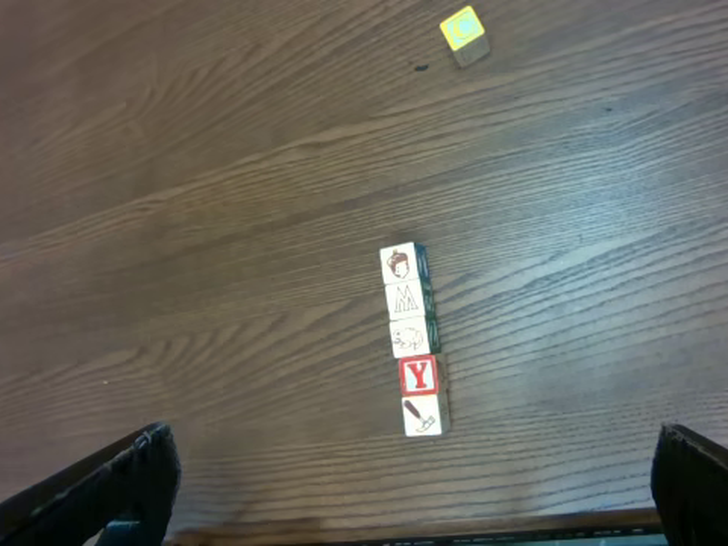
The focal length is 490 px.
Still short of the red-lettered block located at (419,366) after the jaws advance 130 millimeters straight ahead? Yep.
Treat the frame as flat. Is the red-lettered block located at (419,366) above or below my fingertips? Above.
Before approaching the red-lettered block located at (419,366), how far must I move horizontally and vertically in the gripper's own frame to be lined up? Right 4 millimeters and down 157 millimeters.
